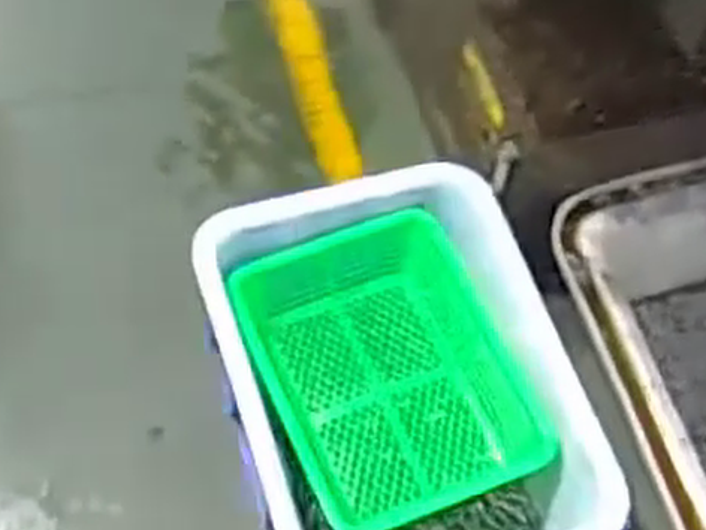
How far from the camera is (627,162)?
4.579 ft

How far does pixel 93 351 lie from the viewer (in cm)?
144.8

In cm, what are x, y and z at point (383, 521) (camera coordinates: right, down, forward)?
(3.3, 28.0, 131.0)

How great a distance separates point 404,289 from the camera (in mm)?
1449

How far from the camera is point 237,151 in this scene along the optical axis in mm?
1616

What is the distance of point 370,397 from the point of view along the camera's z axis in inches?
55.05

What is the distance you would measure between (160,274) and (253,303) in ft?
0.51

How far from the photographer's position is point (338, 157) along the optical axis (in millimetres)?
1651

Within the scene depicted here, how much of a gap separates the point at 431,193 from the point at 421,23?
0.881 feet

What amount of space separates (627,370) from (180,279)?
52.9 cm

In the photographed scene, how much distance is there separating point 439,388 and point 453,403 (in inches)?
1.00

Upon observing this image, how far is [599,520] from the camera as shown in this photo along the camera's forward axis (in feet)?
4.07

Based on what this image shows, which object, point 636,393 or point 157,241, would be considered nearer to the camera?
point 636,393

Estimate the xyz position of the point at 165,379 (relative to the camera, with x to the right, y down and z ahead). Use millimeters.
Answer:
(-223, 136, 1421)

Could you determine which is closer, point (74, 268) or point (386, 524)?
point (386, 524)

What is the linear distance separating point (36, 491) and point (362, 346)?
1.371ft

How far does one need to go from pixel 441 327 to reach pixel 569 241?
0.621ft

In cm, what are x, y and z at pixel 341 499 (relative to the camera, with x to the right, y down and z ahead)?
(-1.2, 25.1, 128.8)

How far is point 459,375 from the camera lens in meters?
1.44

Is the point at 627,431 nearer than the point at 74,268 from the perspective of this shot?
Yes

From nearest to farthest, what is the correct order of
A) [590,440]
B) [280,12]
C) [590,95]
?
[590,440] < [590,95] < [280,12]

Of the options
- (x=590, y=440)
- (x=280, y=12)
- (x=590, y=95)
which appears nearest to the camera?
(x=590, y=440)

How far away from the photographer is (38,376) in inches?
57.26
